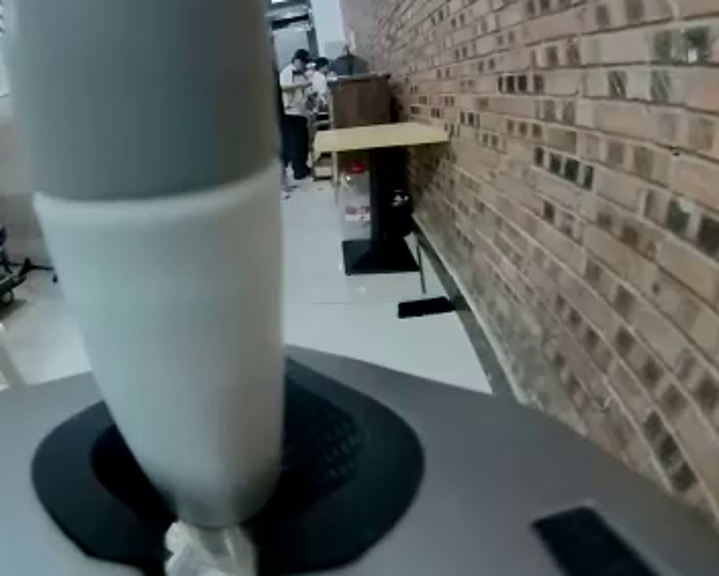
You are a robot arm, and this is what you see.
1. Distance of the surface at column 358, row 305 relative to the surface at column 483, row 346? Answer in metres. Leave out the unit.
0.55
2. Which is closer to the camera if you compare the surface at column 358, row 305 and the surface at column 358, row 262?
surface at column 358, row 305
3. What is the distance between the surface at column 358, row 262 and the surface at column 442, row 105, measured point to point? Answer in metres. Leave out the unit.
0.90
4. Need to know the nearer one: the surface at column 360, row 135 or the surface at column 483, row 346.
surface at column 483, row 346
